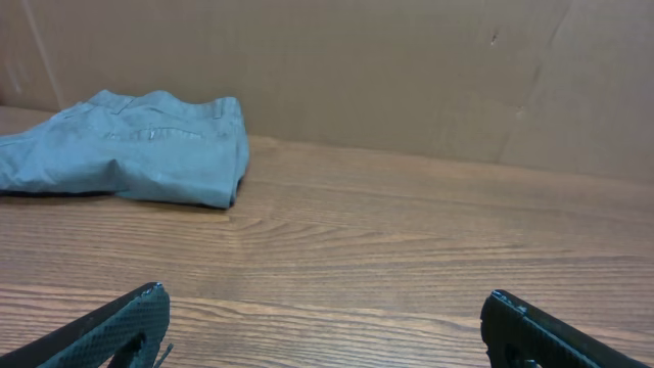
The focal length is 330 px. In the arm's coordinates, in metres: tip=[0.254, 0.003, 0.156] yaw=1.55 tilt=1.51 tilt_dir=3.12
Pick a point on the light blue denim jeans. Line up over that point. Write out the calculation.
Light blue denim jeans: at (150, 147)
Spot straight below the gripper: below the picture
Offset right in the picture ≈ -0.215 m
Offset up in the picture ≈ 0.326 m
Picture right, in the arm's axes = (cos(yaw), sin(yaw)) = (cos(1.55), sin(1.55)) = (0.021, 1.000)
Picture up, in the arm's axes = (-sin(yaw), cos(yaw)) = (-1.000, 0.021)
Move = offset right × picture right + offset up × picture up = -0.215 × (0.021, 1.000) + 0.326 × (-1.000, 0.021) = (-0.331, -0.208) m
New position = tip + move = (0.254, 0.003) + (-0.331, -0.208) = (-0.077, -0.205) m
Distance to move = √((-0.331)² + (-0.208)²) = 0.391 m
Lined up before moving (within 0.02 m)? 0.391 ≥ 0.02, so no
